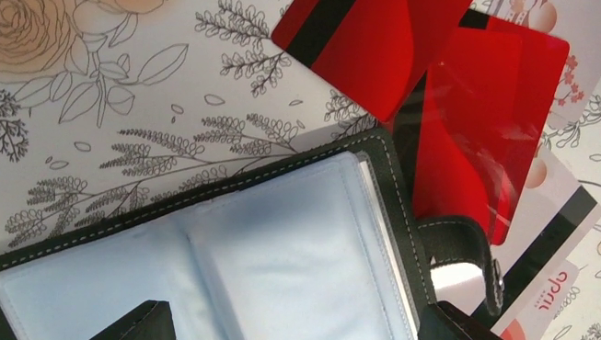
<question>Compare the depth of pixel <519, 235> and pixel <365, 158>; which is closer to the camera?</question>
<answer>Pixel <365, 158>.</answer>
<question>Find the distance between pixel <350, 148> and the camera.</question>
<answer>14.5 cm.</answer>
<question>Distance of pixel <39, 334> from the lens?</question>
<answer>13.0 cm.</answer>
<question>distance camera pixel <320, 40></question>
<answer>14.3 cm.</answer>
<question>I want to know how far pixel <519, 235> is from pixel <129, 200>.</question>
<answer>15.7 cm.</answer>
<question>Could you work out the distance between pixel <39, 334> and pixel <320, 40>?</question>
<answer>14.0 cm.</answer>
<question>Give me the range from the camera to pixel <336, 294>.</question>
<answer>14.4 cm.</answer>
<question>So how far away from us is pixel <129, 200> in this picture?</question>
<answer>13.9 cm.</answer>
